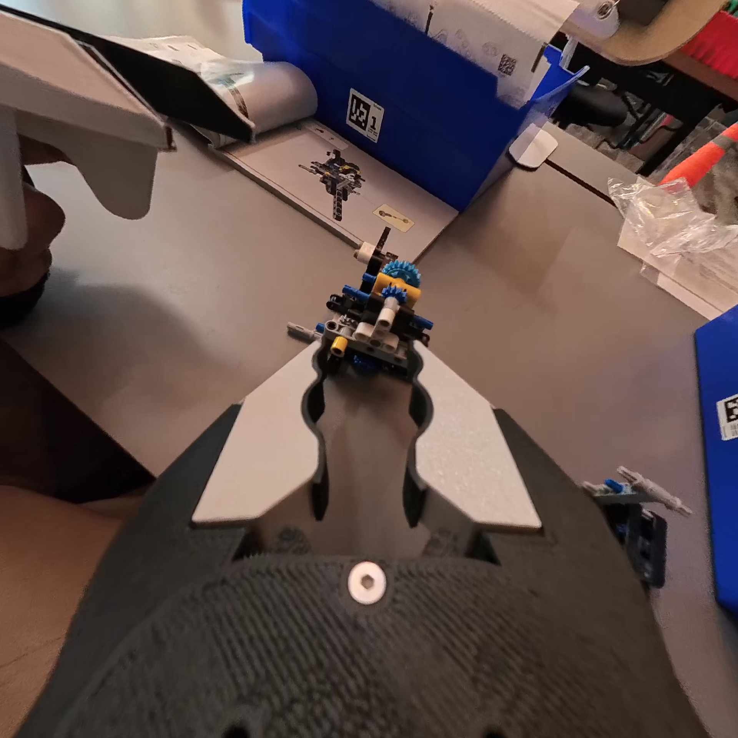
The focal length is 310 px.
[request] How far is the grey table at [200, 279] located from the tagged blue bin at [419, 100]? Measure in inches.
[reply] About 9.5 inches.
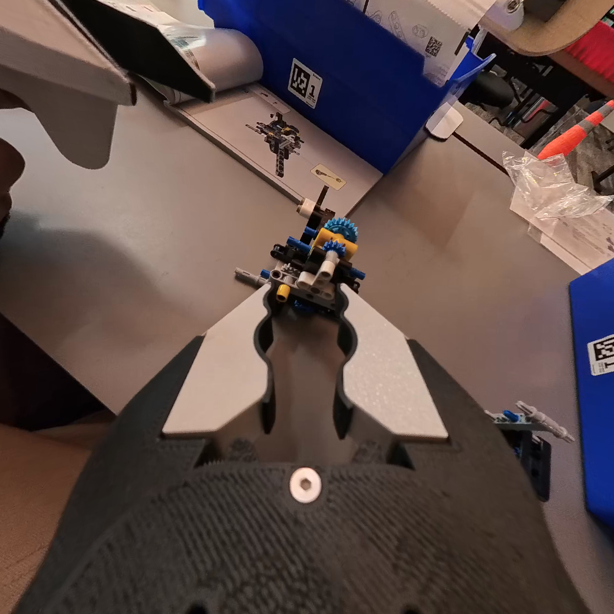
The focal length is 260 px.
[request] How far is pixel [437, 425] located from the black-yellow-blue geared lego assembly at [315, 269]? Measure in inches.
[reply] About 4.2 inches.
